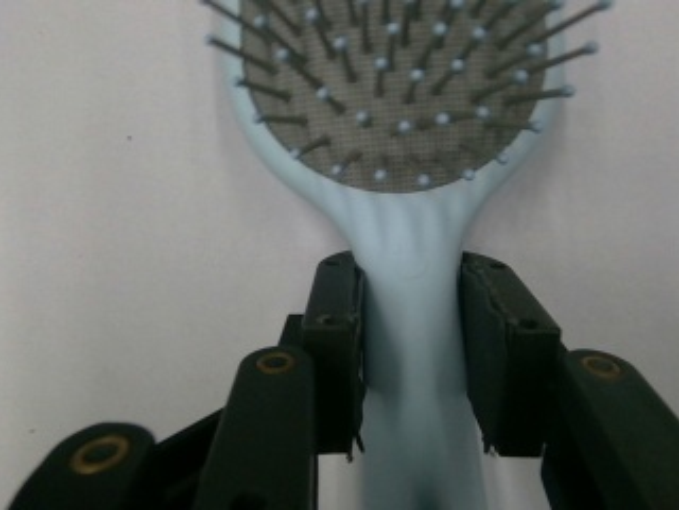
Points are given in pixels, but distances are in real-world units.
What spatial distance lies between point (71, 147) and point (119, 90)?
0.019 metres

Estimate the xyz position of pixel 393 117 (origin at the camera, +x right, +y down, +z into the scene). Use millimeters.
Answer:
(9, -24, 79)

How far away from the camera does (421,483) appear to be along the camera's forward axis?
0.081m

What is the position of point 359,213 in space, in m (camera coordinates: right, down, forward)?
(0.004, -0.007, 0.083)

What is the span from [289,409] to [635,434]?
0.132ft

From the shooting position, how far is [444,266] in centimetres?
8.3

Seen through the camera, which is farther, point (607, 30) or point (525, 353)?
point (607, 30)

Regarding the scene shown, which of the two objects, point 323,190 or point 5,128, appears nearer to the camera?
point 323,190

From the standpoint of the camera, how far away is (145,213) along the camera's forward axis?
11.6 centimetres

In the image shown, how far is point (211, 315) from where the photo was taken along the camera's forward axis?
0.377ft

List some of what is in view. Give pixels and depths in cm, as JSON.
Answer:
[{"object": "hairbrush", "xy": [393, 86], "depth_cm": 7.8}]

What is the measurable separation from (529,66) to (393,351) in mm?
55

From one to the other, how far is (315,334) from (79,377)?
80 millimetres

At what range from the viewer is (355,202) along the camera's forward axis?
0.083m

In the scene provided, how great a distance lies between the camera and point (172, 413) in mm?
116

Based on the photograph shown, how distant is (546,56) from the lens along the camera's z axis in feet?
0.255

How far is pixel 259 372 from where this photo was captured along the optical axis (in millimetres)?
64
